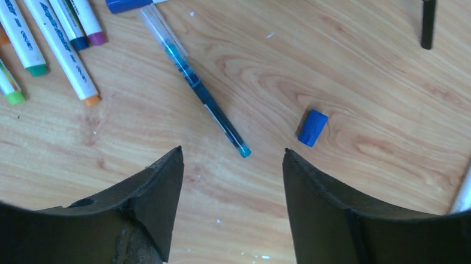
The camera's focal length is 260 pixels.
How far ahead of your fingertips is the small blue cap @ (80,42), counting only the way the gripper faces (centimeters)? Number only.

7.5

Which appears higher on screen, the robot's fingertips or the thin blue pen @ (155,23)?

the thin blue pen @ (155,23)

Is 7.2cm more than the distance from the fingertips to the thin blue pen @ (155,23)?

no

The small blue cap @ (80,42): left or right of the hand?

left

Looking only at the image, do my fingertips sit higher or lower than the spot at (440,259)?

higher

